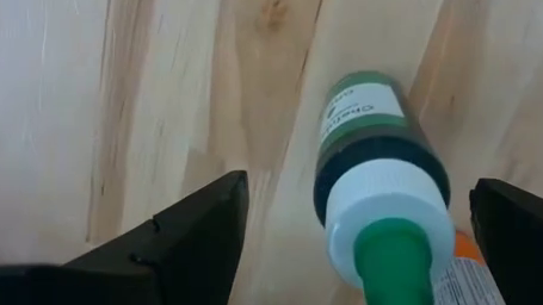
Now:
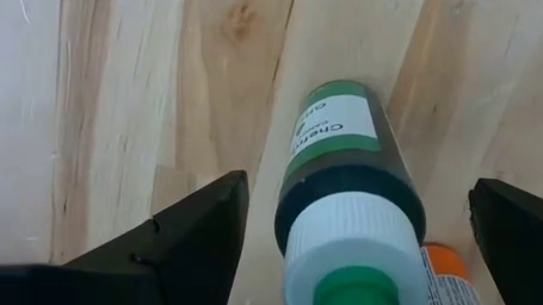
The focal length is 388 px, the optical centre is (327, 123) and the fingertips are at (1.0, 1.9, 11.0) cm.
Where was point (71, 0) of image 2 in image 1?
out of view
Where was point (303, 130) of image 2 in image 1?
[335, 112]
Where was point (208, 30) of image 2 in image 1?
[242, 23]
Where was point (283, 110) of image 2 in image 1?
[310, 99]
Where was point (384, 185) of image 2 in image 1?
[413, 153]
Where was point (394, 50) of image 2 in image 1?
[416, 43]
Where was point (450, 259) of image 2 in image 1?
[465, 244]
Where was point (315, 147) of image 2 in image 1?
[348, 124]
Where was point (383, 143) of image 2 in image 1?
[410, 121]
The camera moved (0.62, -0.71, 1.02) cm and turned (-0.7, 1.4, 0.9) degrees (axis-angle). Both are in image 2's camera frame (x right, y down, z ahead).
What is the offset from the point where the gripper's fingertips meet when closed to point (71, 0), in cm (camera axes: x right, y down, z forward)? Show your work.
Match in image 1: out of view, so can't triangulate
Depth by eye ≈ 14.1 cm
Right of the camera ≈ -9.5 cm
Down from the camera ≈ -4.5 cm
Offset = (right, down, depth) - fingertips = (-9.5, -4.5, 14.1) - (1.0, 1.9, 11.0) = (-10.5, -6.4, 3.1) cm
Would the fingertips close on that exact spot? no
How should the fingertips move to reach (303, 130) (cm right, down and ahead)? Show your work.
Match in image 1: (335, 112)
Lens distortion: small
Without the rotation = (335, 112) rotated by (0.7, -1.4, -0.9) degrees = (325, 107)
Disparity in y = 107 - 130 = -23 px
Pixels from centre = 107 - 123 = -16 px
Depth = (focal length · move down - pixels from centre · move ahead) / disparity = (388 · (-0.71) - (-16) · 1.02) / (-23) = (-275.48 - (-16.32)) / (-23) = -259.16 / (-23) = 11.3 cm
Right of the camera = (x - centre x) · depth / focal length = (303 - 327) · 11.3 / 388 = -0.7 cm
Down from the camera = (y - centre y) · depth / focal length = (130 - 123) · 11.3 / 388 = 0.2 cm
Offset = (right, down, depth) - fingertips = (-0.7, 0.2, 11.3) - (1.0, 1.9, 11.0) = (-1.7, -1.7, 0.3) cm
Would the fingertips close on that exact spot? maybe
